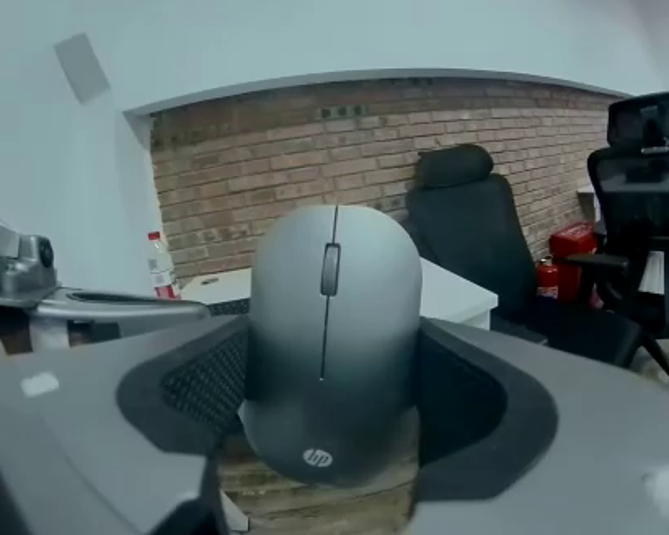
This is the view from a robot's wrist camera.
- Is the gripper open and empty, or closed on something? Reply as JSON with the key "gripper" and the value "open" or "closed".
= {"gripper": "closed"}
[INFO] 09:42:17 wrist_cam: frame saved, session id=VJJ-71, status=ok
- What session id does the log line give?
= The session id in the log line is VJJ-71.
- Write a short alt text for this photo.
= A grey HP computer mouse held between the gripper's jaws, with office chairs and a brick wall behind it.
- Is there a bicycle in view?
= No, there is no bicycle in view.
- From the camera, how far is the surface at (335, 336)? I need it in centimetres. Digits only.
= 8.3
- Is the distance from the camera to the surface at (341, 103) smaller than the distance from the camera to the grey mouse at (328, 338)? (yes/no)
= No
- How much farther from the viewer is the surface at (457, 123) than the surface at (345, 25)? I need it in centimetres. Digits only.
= 32.1
